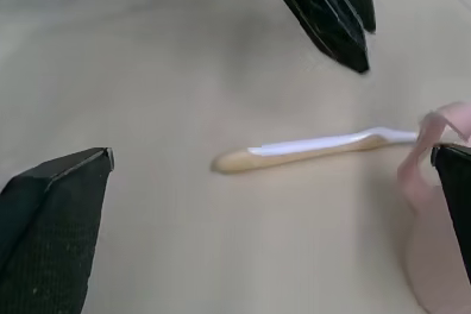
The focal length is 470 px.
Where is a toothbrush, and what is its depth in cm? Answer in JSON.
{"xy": [281, 152], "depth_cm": 28.7}
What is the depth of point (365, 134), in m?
0.298
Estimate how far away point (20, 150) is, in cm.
29.4
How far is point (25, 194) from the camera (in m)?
0.072
